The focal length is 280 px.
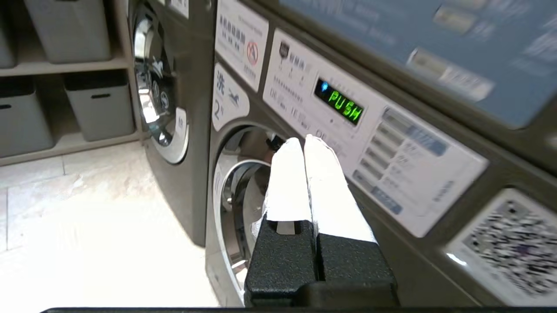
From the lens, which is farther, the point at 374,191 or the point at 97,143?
the point at 97,143

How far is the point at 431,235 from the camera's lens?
0.909 ft

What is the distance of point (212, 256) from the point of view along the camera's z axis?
965 mm

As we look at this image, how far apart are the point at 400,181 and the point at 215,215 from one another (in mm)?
625

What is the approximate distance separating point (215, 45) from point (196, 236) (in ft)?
3.013

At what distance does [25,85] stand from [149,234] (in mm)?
1081

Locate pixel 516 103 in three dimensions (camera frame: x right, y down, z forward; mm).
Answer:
(160, -35, 187)

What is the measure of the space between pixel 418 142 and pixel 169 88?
2.644 feet

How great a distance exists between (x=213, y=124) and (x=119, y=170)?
49.55 inches

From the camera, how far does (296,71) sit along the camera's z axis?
353mm

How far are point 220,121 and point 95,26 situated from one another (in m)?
1.340

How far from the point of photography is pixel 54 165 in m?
1.602

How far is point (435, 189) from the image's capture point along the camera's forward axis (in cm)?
25.6

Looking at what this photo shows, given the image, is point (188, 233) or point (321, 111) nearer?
point (321, 111)

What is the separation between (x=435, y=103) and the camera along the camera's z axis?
232mm

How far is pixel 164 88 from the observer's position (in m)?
0.925

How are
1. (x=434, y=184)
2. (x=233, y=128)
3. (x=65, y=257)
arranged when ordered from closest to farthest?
(x=434, y=184) < (x=233, y=128) < (x=65, y=257)

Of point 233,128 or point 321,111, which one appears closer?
point 321,111

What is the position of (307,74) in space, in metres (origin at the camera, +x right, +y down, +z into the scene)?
(0.037, -0.097, 0.339)

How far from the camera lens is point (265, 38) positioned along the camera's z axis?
384 mm

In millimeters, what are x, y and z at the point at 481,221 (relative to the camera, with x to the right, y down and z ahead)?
(171, 54, 234)

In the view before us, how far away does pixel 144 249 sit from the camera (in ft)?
4.130

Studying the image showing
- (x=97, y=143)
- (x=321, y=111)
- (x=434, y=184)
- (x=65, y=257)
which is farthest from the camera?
(x=97, y=143)
